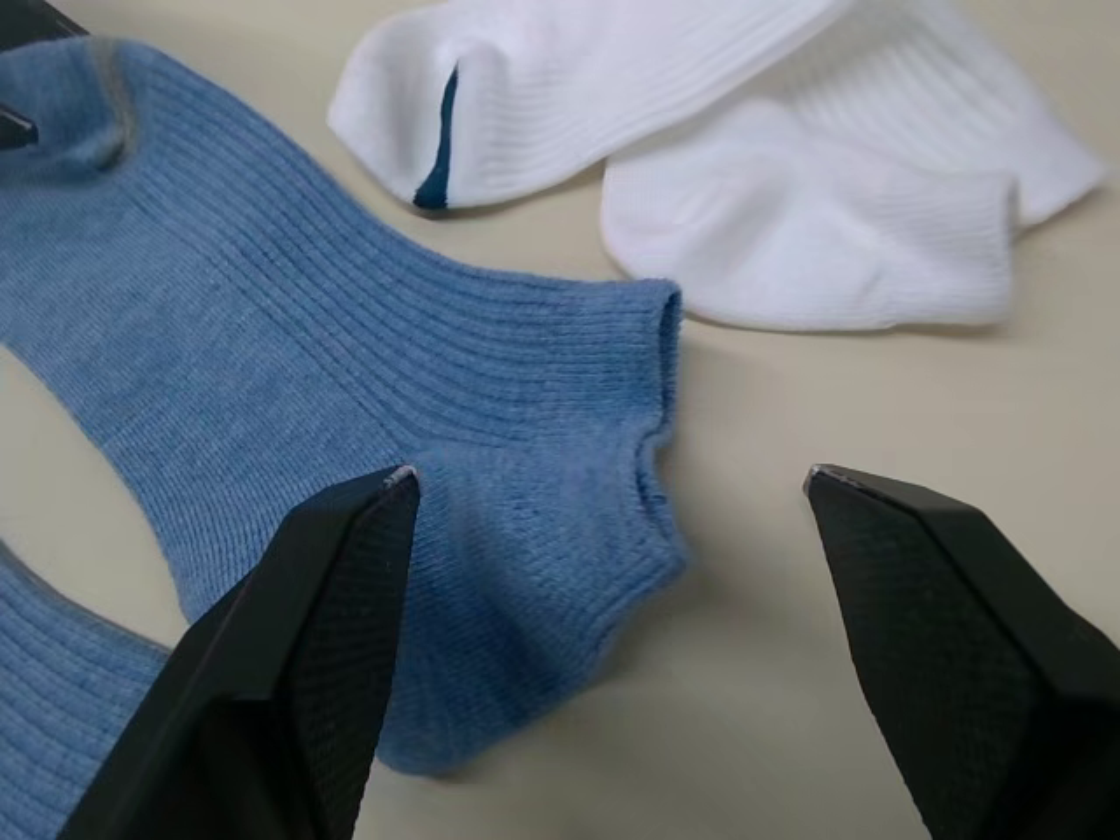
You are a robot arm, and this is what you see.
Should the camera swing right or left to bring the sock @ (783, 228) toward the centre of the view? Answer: right
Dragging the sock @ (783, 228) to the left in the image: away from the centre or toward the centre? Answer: toward the centre
